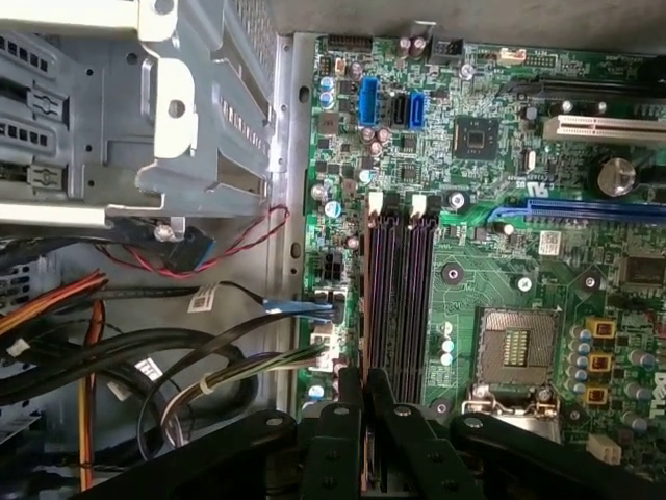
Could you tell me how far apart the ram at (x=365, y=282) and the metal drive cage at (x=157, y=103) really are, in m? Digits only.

0.154

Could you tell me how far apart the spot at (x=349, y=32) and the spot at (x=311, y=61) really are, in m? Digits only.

0.024

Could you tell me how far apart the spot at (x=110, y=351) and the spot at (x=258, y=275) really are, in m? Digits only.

0.081

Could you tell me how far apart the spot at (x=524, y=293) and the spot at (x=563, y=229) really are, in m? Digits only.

0.039

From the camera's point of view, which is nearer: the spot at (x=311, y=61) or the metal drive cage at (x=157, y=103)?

metal drive cage at (x=157, y=103)

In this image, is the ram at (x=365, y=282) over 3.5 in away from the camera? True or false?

True.

